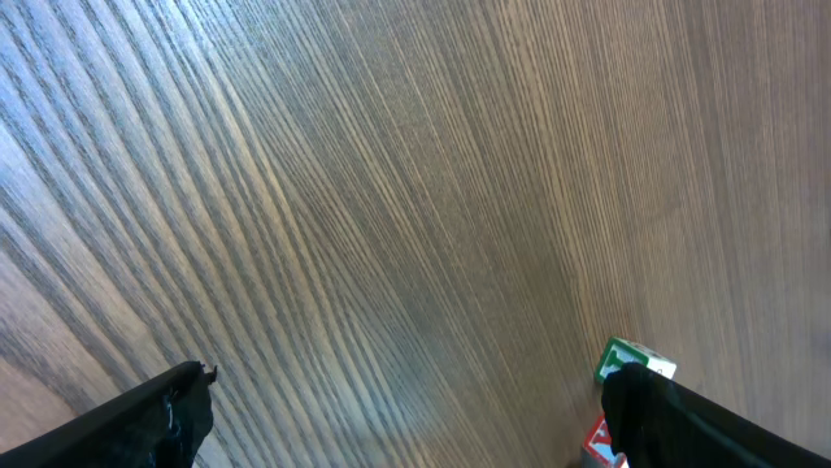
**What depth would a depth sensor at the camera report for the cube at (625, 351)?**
26.6 centimetres

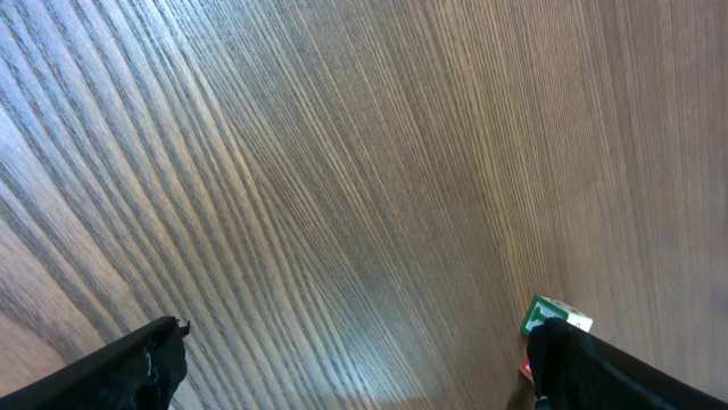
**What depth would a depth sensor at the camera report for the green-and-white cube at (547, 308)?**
26.6 centimetres

